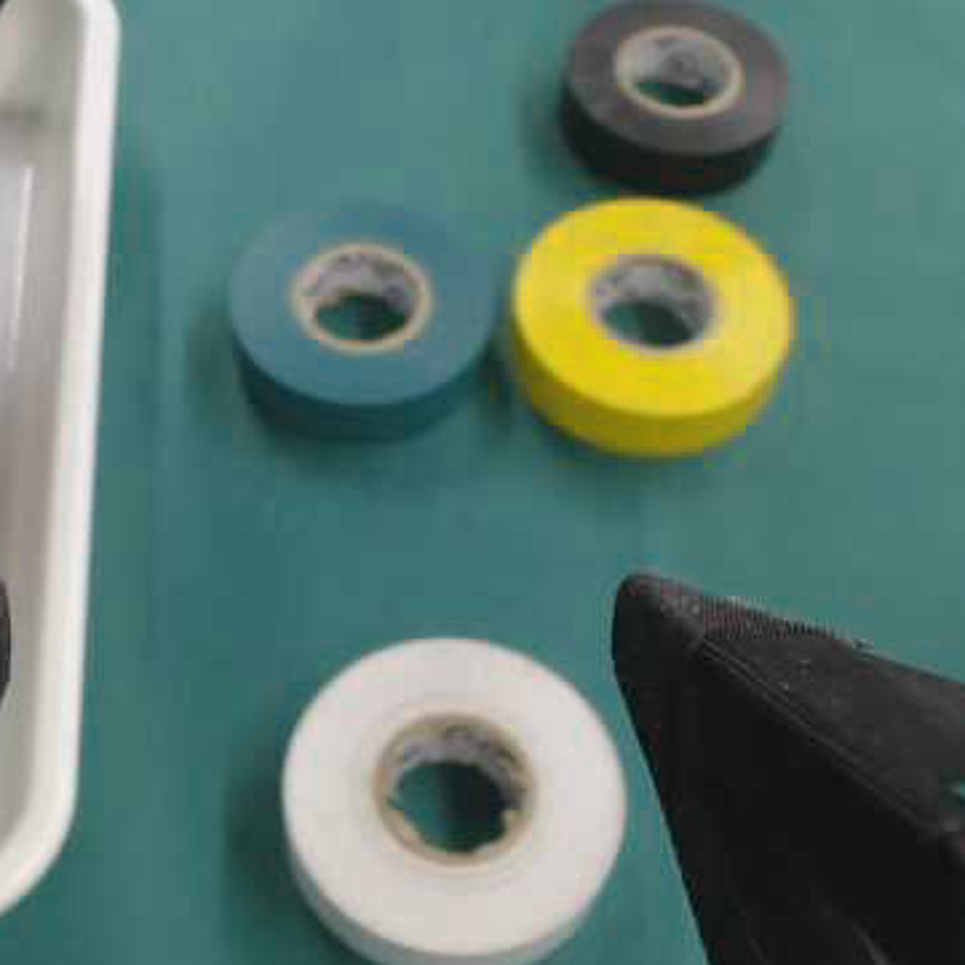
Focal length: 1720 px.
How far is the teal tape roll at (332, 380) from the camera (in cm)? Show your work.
Real span ≈ 6.9 cm
Edges: (233, 322), (493, 322)
Span in pixels = 493 − 233 = 260 px
Depth = focal length × real span / span in pixels = 1720 × 6.9 / 260 = 45.6 cm
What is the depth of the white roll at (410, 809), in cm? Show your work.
Real span ≈ 7.6 cm
Edges: (284, 809), (624, 809)
Span in pixels = 624 − 284 = 340 px
Depth = focal length × real span / span in pixels = 1720 × 7.6 / 340 = 38.4 cm
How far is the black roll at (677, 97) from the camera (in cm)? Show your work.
Real span ≈ 6.4 cm
Edges: (569, 73), (780, 120)
Span in pixels = √((780 − 569)² + (120 − 73)²) = 216 px
Depth = focal length × real span / span in pixels = 1720 × 6.4 / 216 = 51.0 cm
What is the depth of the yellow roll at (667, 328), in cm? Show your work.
Real span ≈ 7.4 cm
Edges: (517, 328), (792, 328)
Span in pixels = 792 − 517 = 275 px
Depth = focal length × real span / span in pixels = 1720 × 7.4 / 275 = 46.3 cm
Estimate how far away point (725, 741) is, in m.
0.14
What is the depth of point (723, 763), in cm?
13.9
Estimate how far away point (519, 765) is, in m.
0.40
